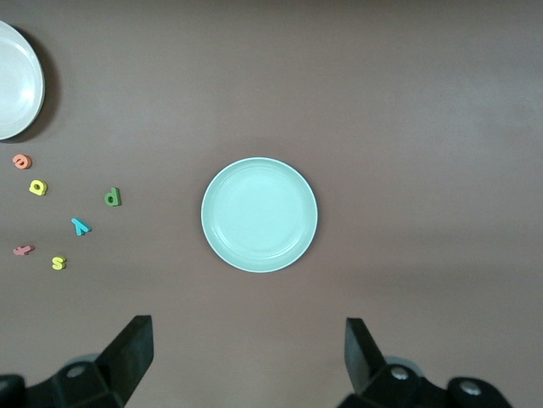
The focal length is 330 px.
How far is the blue plate at (259,204) from where the picture was taken?
Answer: 22.6 inches
Quick one: in the hand's frame, is the blue plate at (259,204) up or down from the tool line, and how far?
Answer: up: 0.5 inches
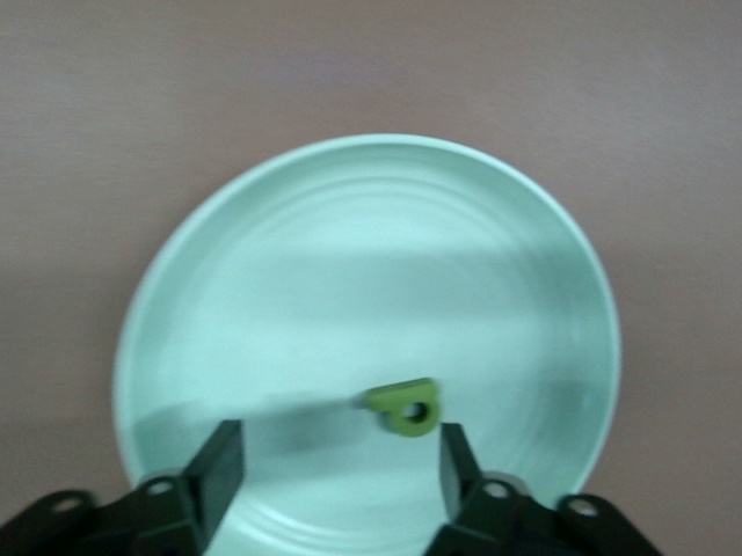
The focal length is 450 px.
How far is the green plate at (362,263) from where the picture was taken?
Answer: 7.3 inches
Quick one: in the hand's frame, is the green plate at (362,263) up or down from the tool line, and how far?
Answer: up: 2.5 inches
